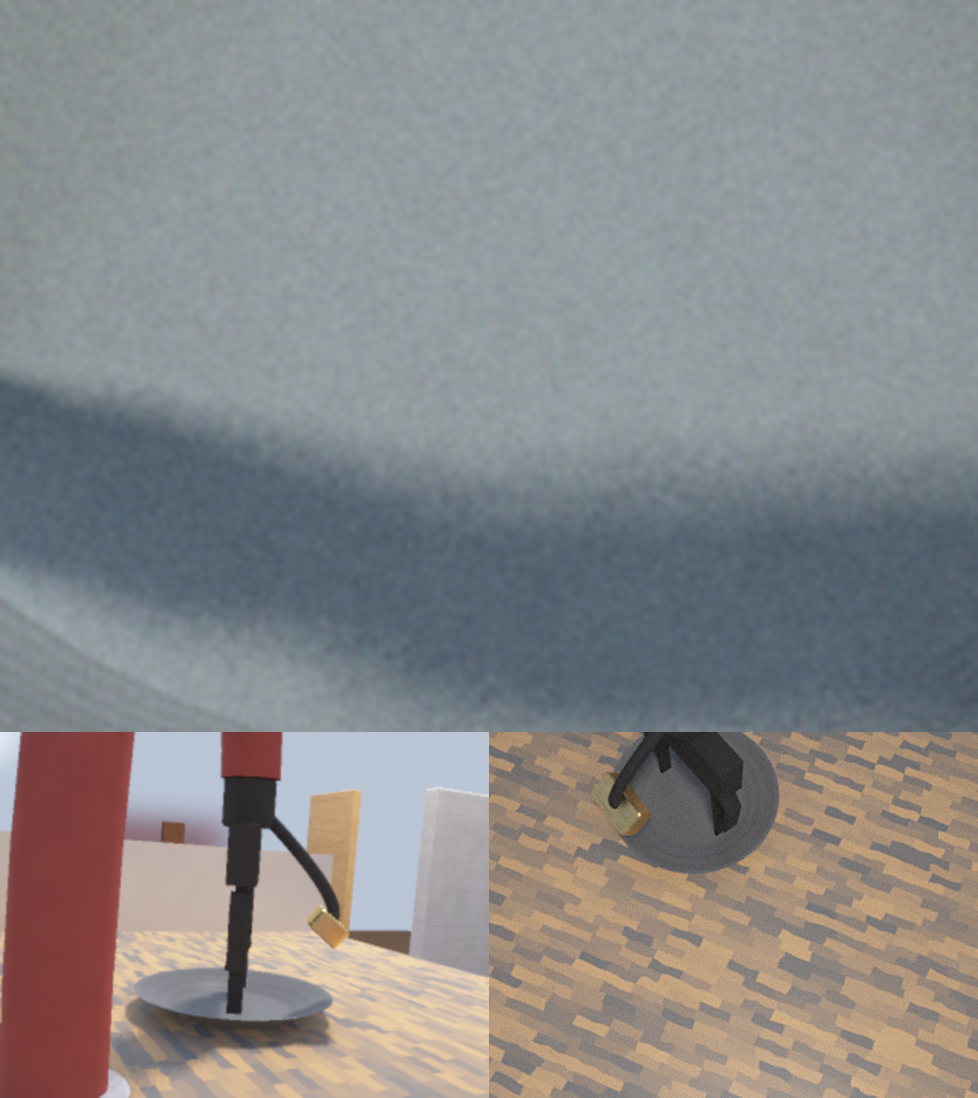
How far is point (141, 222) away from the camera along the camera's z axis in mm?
107

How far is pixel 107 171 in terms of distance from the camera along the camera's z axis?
10.4 cm

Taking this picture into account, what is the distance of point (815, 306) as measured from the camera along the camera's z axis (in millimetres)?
111

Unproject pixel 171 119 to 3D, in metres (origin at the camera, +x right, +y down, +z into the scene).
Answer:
(-0.025, -0.019, 0.101)

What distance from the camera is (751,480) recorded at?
0.126 meters

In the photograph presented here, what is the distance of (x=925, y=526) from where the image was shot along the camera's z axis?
0.130 m

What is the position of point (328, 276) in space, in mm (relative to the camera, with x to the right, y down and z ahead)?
(-14, -8, 111)

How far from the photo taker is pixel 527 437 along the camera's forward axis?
4.85 inches

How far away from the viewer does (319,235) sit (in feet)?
0.353

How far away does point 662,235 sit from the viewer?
0.348 ft

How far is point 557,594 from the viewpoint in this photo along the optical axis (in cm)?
13.9
